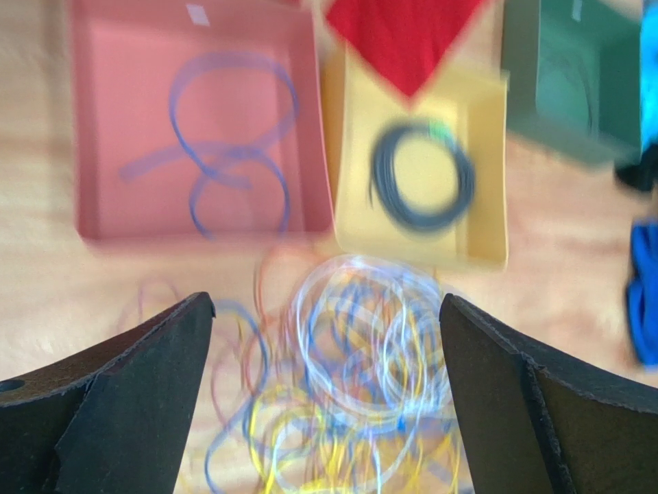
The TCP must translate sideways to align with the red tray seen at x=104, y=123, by 17.8cm left.
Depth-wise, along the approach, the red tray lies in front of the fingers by 21.9cm.
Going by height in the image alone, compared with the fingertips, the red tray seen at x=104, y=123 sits higher.
